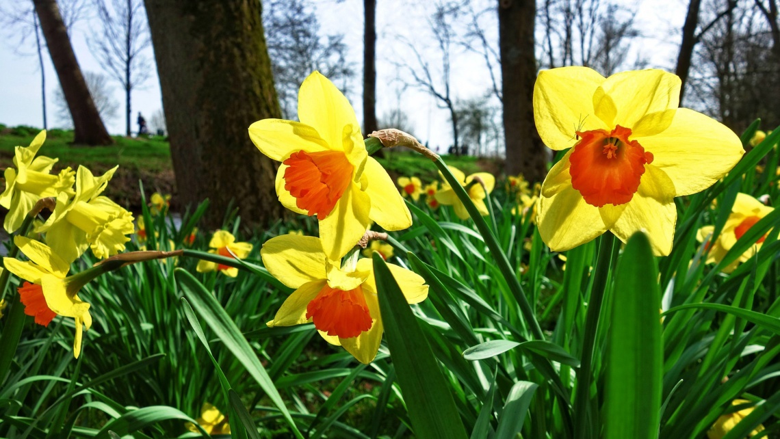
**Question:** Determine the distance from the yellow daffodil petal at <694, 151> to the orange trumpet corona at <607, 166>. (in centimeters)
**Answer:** around 4.1 centimeters

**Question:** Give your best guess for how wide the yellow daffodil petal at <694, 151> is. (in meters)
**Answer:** around 0.033 meters

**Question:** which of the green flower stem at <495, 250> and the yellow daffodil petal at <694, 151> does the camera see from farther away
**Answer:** the green flower stem

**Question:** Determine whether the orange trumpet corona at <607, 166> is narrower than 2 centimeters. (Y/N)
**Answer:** N

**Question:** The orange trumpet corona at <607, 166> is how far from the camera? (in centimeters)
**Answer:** around 21.3 centimeters

